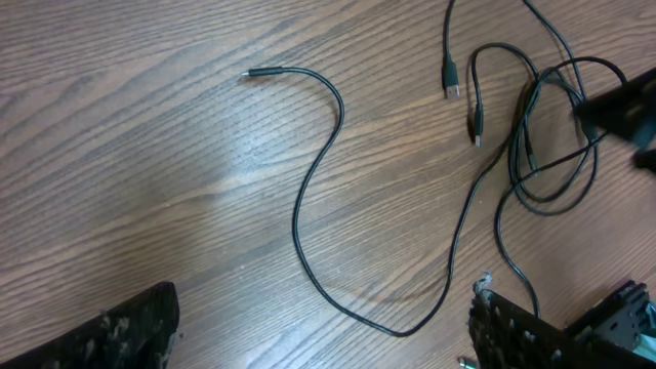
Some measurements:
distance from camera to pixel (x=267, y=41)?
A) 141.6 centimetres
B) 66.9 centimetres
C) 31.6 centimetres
C) 31.6 centimetres
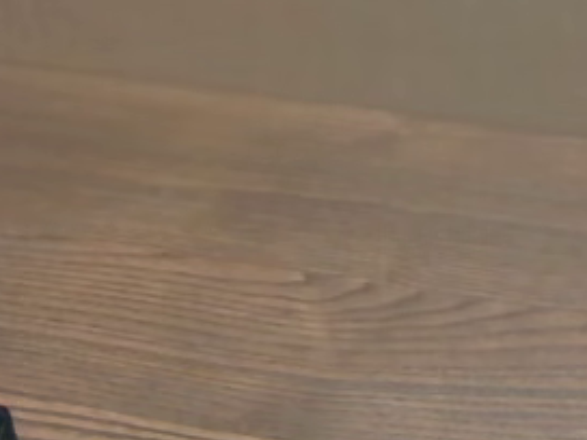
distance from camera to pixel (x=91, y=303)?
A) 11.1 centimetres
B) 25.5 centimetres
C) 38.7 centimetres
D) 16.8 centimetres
C) 38.7 centimetres
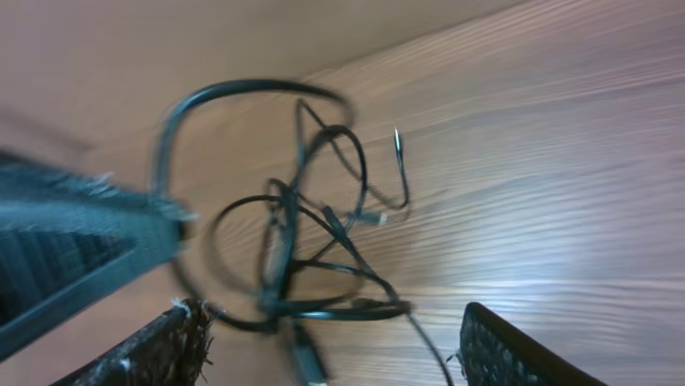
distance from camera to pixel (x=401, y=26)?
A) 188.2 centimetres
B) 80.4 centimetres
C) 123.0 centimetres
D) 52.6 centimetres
D) 52.6 centimetres
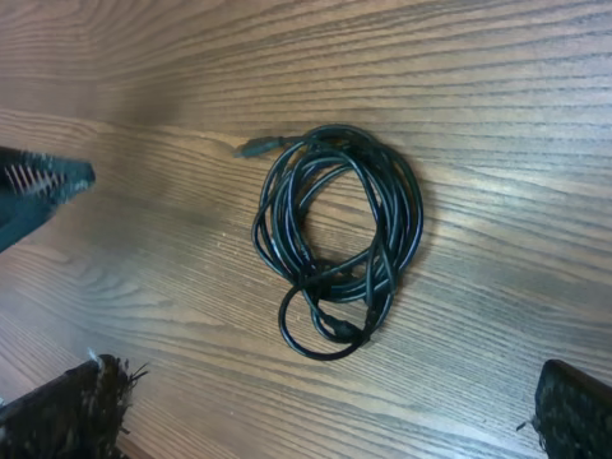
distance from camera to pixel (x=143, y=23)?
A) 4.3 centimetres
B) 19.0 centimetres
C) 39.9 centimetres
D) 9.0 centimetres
C) 39.9 centimetres
